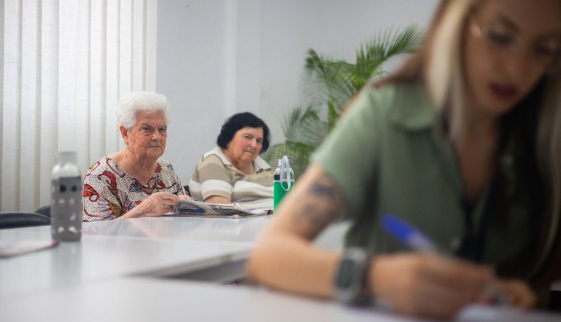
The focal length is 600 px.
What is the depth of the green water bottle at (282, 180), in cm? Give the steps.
Endpoints: (278, 159), (277, 208)
True size ~ 20.7 cm
Apparent size = sqrt((278 - 277)**2 + (208 - 159)**2) = 49 px
Depth = focal length * true size / apparent size = 600 * 20.7 / 49 = 253.5 cm
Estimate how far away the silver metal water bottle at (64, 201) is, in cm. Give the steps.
Endpoints: (66, 150), (66, 242)
True size ~ 23.1 cm
Apparent size = 242 - 150 = 92 px
Depth = focal length * true size / apparent size = 600 * 23.1 / 92 = 150.7 cm
